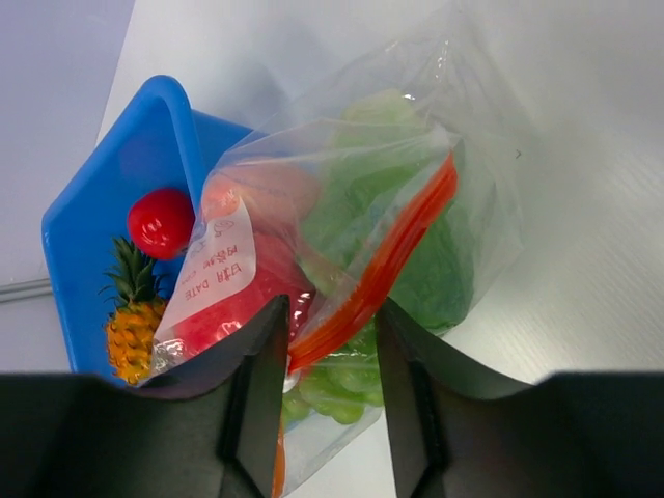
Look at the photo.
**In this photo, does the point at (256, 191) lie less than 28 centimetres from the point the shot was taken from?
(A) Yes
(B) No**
(A)

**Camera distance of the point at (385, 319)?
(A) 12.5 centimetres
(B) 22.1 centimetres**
(A)

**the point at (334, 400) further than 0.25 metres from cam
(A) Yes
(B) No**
(B)

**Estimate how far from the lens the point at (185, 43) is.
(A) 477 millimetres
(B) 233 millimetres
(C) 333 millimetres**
(A)

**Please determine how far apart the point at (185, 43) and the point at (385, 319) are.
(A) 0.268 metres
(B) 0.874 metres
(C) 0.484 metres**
(C)

